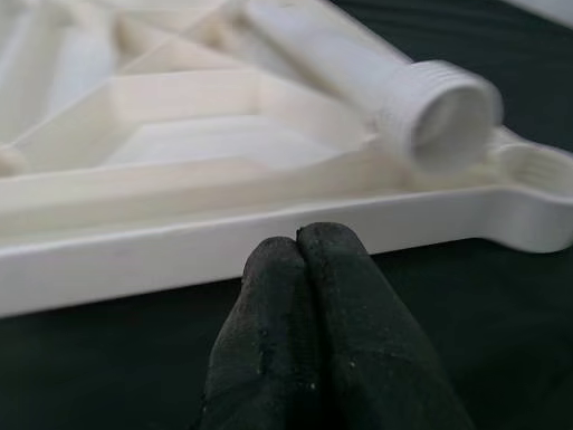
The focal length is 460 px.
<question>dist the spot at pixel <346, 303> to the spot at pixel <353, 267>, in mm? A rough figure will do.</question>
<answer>9 millimetres</answer>
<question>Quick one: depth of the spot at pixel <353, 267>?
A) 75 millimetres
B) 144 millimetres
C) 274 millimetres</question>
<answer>A</answer>
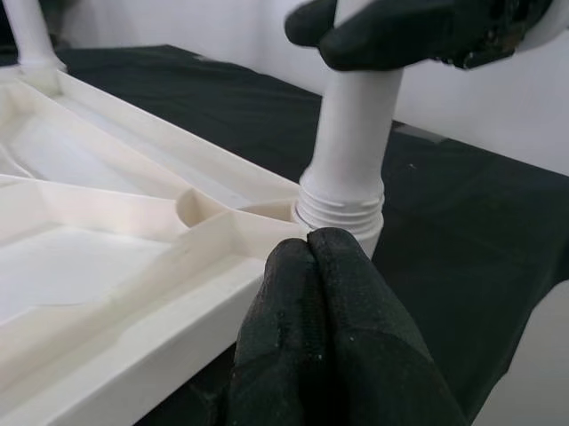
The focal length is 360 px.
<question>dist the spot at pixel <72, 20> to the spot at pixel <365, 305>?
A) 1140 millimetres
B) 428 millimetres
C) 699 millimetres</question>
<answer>A</answer>
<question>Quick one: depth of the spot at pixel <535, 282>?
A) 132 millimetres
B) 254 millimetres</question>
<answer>B</answer>
